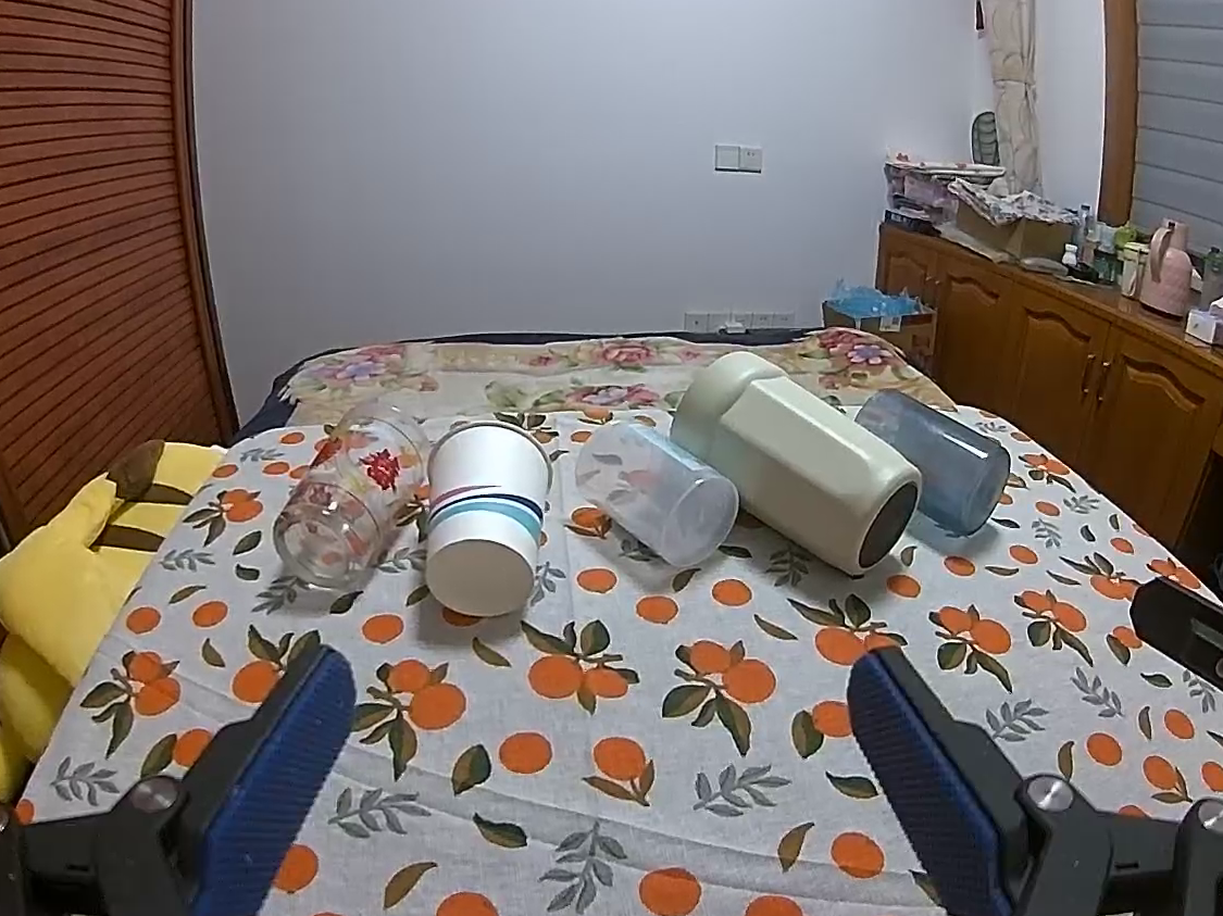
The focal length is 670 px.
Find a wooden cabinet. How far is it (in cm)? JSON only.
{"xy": [1109, 383], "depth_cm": 129.0}
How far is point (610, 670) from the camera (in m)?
0.289
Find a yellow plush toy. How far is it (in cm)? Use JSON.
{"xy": [67, 542], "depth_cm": 44.1}
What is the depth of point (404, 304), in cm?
217.9
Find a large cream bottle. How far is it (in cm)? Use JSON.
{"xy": [801, 477], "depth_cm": 33.8}
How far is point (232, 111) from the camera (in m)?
1.742
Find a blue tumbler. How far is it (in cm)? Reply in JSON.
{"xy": [937, 461], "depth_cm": 37.8}
